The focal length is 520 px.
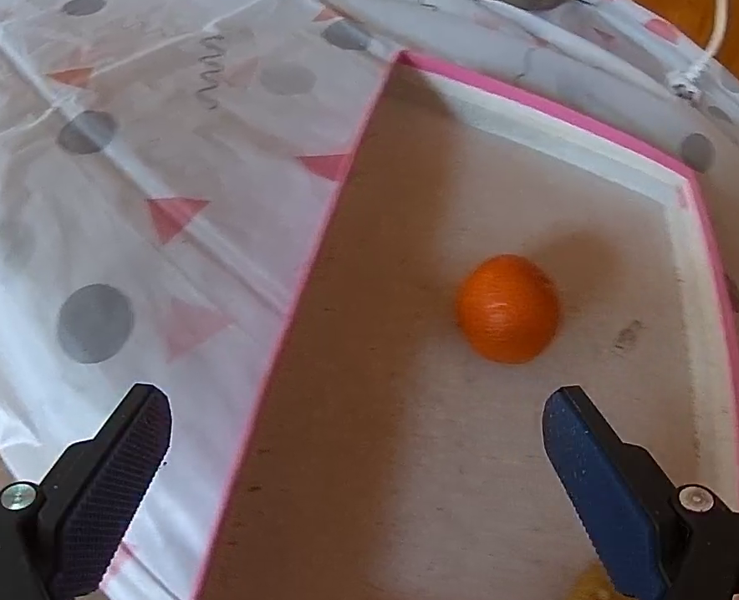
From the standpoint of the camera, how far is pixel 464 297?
17.9cm

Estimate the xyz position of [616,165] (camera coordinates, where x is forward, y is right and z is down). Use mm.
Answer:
(264, 143, -74)

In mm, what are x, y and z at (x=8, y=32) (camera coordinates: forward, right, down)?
(236, -233, -166)

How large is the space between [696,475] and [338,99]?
0.259m

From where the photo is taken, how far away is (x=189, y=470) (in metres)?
0.154

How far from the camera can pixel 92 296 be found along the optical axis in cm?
17.2

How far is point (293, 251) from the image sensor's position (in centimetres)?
20.1

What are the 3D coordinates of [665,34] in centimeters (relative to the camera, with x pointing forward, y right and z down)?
(39.7, 29.7, -25.3)

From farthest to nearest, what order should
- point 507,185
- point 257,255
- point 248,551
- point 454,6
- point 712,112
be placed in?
1. point 712,112
2. point 454,6
3. point 507,185
4. point 257,255
5. point 248,551

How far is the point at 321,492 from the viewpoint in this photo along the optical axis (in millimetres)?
156

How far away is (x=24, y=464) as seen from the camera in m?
0.162

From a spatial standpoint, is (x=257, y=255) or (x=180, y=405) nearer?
(x=180, y=405)

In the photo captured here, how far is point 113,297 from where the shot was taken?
6.83 inches

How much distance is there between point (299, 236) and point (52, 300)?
10.3 centimetres

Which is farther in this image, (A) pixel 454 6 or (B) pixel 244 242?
(A) pixel 454 6

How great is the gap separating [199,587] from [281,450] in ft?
0.190

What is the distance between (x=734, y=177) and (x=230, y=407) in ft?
1.231

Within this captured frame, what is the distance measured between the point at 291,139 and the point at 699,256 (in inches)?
8.64

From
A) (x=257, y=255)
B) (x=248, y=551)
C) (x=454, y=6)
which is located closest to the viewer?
(x=248, y=551)

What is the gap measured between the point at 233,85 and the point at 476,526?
0.774ft

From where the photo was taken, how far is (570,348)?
20.6 centimetres

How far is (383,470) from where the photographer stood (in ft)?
0.537

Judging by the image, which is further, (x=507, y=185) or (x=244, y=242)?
(x=507, y=185)
